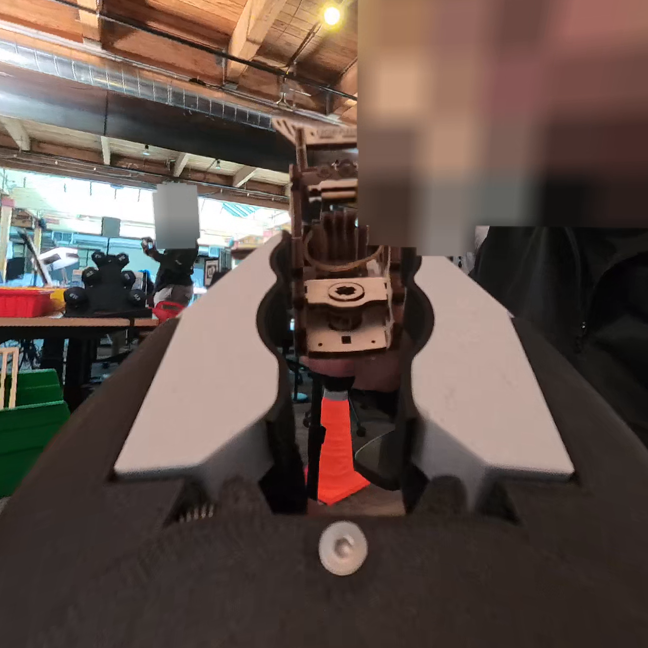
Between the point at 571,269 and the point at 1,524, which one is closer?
the point at 1,524

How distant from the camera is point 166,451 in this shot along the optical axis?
0.227 ft

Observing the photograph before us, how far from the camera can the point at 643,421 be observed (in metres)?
0.275

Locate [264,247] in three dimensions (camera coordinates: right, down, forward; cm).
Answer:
(-1.8, -2.5, 12.0)

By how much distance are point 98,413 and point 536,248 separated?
0.400 metres

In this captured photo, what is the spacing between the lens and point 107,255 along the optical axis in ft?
5.961

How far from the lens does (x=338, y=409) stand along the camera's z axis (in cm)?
221.5

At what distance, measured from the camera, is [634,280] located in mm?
294

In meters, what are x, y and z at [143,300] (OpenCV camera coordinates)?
(-0.823, -0.130, 1.855)

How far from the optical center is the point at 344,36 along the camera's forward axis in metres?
3.551

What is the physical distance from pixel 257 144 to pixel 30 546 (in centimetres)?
492.9

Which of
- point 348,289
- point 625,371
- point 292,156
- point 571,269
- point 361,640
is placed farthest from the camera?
point 292,156

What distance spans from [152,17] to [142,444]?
15.519ft

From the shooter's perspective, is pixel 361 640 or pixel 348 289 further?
pixel 348 289

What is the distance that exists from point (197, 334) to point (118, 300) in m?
1.977

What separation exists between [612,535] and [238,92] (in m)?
4.969

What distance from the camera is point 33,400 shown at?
652mm

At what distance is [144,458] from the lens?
0.225 feet

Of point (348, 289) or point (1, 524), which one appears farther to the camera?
point (348, 289)

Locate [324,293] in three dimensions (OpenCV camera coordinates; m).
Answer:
(0.001, -0.013, 0.142)

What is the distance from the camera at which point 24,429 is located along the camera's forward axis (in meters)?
0.483

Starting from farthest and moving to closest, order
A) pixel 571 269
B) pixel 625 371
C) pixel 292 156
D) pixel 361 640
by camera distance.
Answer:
pixel 292 156 > pixel 571 269 > pixel 625 371 > pixel 361 640

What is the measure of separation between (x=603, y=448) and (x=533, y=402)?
12mm
